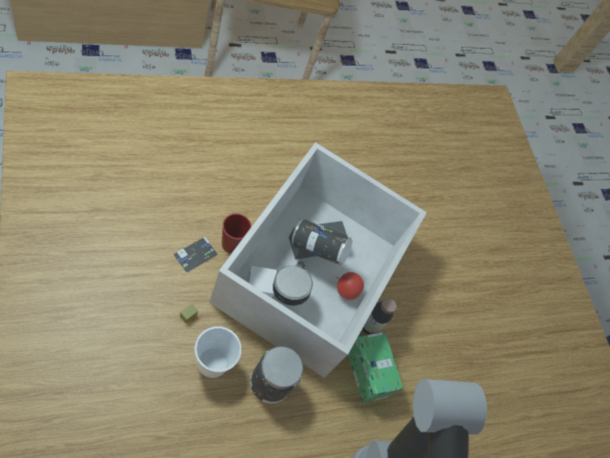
distance camera to point (297, 3)	2.2 m
far object the jar at (276, 374) vs the card at (195, 254)	the card
measured depth of point (387, 220)	1.5 m
viewer distance to the can at (321, 241)	1.4 m
Euclidean distance point (224, 336) to point (361, 268)	0.4 m
the bottle at (379, 316) depth	1.4 m
camera-nearest of point (361, 268) and point (29, 457)	point (29, 457)
